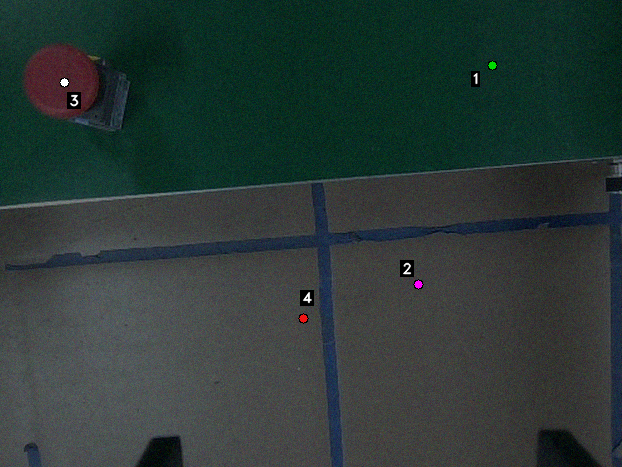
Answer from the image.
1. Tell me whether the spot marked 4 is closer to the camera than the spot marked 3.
no
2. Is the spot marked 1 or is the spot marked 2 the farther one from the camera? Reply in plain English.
Between the spot marked 1 and the spot marked 2, the object deeper in the scene is the spot marked 2.
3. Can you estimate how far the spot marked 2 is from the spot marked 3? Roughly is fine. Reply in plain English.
The real-world distance between the spot marked 3 and the spot marked 2 is approximately 296 mm.
